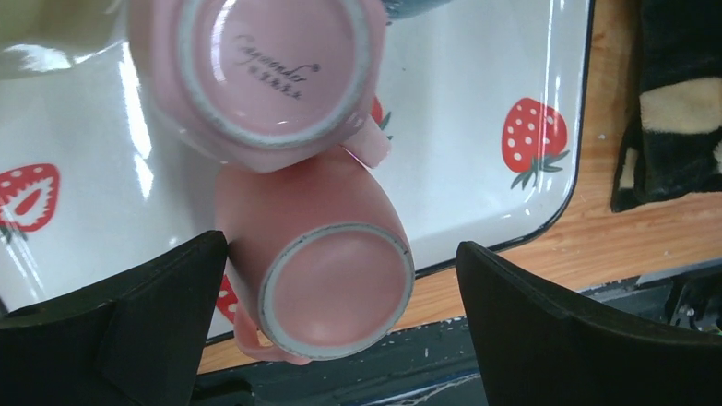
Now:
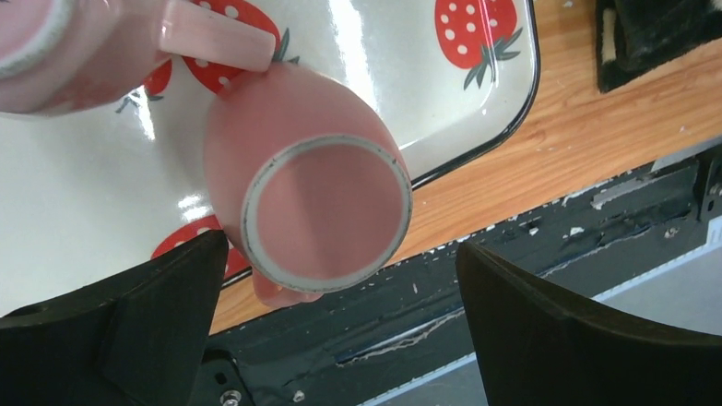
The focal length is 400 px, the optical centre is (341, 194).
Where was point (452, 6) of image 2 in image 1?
[518, 121]
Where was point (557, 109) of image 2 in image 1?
[575, 218]
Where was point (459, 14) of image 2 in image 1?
[522, 128]
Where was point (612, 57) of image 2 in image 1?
[629, 187]
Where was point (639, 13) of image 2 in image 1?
[662, 162]
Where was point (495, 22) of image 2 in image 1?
[548, 140]
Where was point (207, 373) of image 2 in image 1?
[228, 401]
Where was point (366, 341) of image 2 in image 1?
[372, 395]
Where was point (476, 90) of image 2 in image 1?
[520, 191]
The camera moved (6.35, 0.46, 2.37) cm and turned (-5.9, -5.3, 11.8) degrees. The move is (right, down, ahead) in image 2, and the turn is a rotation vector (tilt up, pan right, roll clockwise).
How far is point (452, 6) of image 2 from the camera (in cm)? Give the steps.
In image 1: (518, 121)
Lens distortion: small
Without the rotation = (518, 121) rotated by (5.9, 5.3, -11.8) degrees = (545, 31)
Parallax in x = 545 - 452 = 93 px
Pixels from centre = 545 - 341 = 204 px
Depth = (focal length × move right - pixels from centre × move ahead) / parallax = (400 × 6.35 - 204 × 2.37) / 93 = (2540 - 483.48) / 93 = 2056.52 / 93 = 22.1 cm
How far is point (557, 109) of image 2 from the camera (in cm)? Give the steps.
In image 1: (575, 218)
Lens distortion: small
Without the rotation = (575, 218) rotated by (5.9, 5.3, -11.8) degrees = (625, 122)
Parallax in x = 625 - 557 = 68 px
Pixels from centre = 625 - 341 = 284 px
Depth = (focal length × move right - pixels from centre × move ahead) / parallax = (400 × 6.35 - 284 × 2.37) / 68 = (2540 - 673.08) / 68 = 1866.92 / 68 = 27.5 cm
